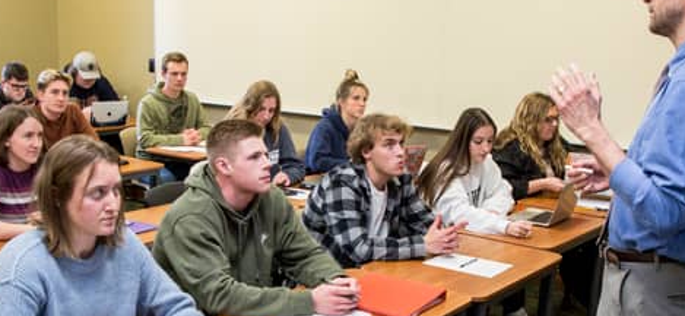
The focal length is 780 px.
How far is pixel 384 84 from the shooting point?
542 cm

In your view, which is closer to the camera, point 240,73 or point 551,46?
point 551,46

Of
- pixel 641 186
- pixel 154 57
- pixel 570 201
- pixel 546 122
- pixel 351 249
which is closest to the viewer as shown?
pixel 641 186

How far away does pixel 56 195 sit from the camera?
179 centimetres

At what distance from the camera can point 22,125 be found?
301 centimetres

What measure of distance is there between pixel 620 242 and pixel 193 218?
1.16m

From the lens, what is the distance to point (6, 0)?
6907 mm

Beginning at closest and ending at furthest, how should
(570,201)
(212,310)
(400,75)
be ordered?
(212,310), (570,201), (400,75)

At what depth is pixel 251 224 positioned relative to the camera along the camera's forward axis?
2.43 metres

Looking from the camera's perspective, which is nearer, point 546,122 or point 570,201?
point 570,201

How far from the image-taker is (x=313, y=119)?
19.1 feet

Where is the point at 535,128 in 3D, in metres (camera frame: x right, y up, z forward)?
(1.04, 0.16, 4.27)

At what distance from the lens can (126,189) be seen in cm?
632

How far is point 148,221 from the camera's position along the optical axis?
3.32m

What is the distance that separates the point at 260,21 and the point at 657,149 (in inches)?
176

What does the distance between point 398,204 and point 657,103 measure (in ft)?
4.32

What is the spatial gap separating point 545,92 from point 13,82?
3573 mm

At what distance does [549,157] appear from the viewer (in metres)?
4.38

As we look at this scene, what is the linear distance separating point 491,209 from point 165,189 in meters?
1.56

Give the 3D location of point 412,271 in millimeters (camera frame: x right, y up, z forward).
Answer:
(245, -399, 2735)

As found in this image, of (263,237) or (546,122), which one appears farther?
(546,122)

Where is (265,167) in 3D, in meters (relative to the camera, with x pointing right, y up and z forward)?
(-0.23, -0.03, 2.33)

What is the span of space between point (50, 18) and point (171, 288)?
601 cm
